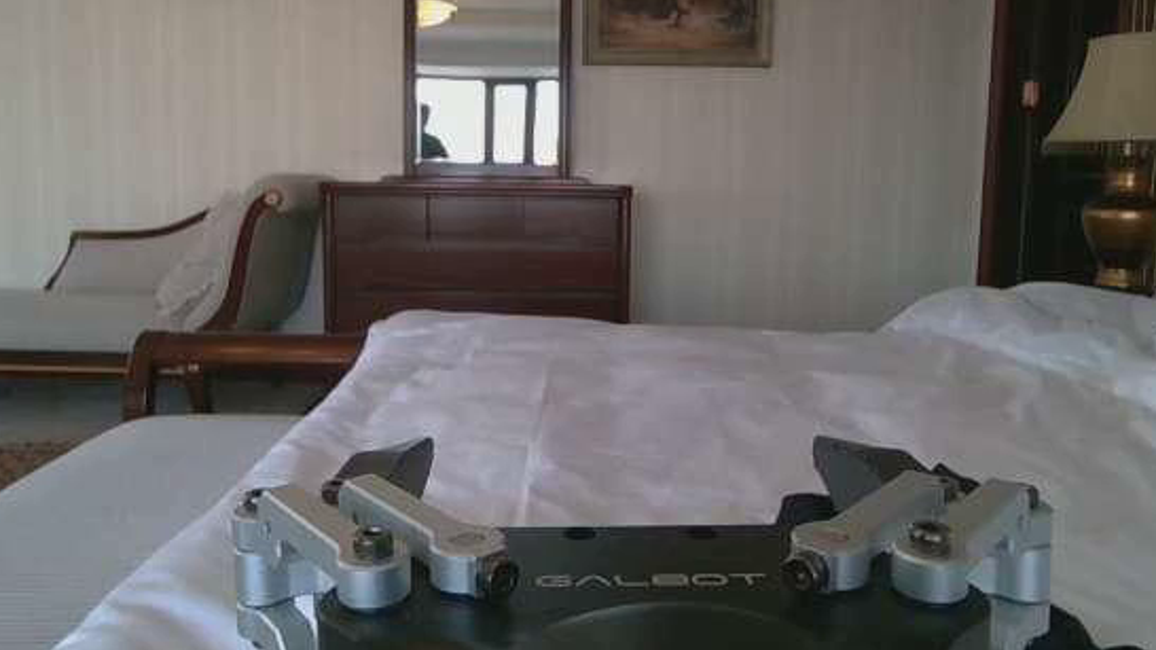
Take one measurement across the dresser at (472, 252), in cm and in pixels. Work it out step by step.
Real size ≈ 113.6 cm
Edges: (323, 257), (630, 248)
Size in pixels = √((630 - 323)² + (257 - 248)²) = 307 px
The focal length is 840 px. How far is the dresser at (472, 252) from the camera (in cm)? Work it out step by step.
Depth = focal length × real size / size in pixels = 840 × 113.6 / 307 = 310.8 cm
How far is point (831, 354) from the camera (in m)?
1.389
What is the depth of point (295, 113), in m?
3.503
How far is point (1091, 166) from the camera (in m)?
3.297
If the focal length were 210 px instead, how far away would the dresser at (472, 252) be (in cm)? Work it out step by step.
Depth = focal length × real size / size in pixels = 210 × 113.6 / 307 = 77.7 cm
